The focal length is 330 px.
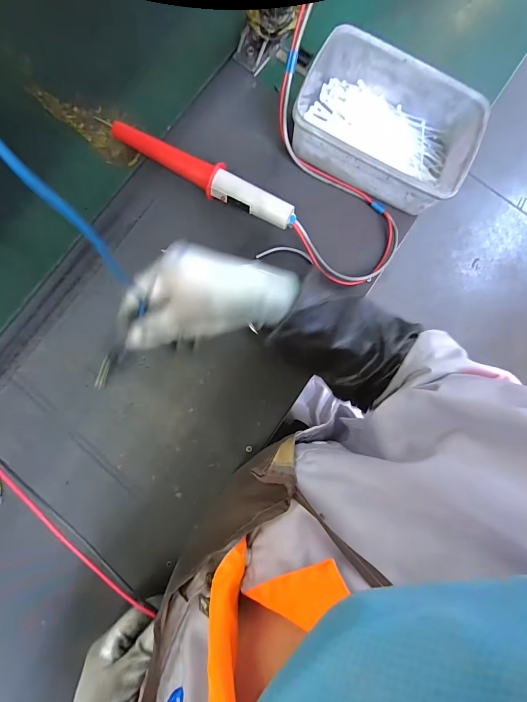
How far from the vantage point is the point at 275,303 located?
264mm

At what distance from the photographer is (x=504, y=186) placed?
134.8 cm

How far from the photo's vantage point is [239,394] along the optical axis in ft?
1.396

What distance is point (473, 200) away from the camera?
120.7 cm

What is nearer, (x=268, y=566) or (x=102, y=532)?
(x=268, y=566)

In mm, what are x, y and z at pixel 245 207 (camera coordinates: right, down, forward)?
(-22, -180, 413)

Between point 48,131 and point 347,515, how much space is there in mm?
571

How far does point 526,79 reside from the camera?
4.723ft

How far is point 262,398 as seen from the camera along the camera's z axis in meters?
0.425

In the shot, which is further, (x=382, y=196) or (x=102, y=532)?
(x=382, y=196)

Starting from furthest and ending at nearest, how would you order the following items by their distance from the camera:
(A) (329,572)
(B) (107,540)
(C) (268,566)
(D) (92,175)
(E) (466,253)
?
(E) (466,253), (D) (92,175), (B) (107,540), (C) (268,566), (A) (329,572)

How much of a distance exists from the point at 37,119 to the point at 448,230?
1.307 meters

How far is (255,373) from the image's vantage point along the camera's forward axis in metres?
0.425

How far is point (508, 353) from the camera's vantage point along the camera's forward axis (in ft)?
4.290

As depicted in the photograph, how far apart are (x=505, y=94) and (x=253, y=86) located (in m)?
1.679

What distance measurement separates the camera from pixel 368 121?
45.9 centimetres

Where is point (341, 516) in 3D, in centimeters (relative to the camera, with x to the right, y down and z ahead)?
(4.9, 10.4, 20.7)

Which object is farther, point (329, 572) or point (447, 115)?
point (447, 115)

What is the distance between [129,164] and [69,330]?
0.752ft

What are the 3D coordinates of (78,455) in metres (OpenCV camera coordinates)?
(-0.222, 0.125, 0.396)

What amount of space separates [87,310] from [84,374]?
0.260ft

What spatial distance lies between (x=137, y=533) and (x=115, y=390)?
171mm

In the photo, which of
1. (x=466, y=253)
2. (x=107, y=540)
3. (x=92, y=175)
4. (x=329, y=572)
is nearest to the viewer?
(x=329, y=572)
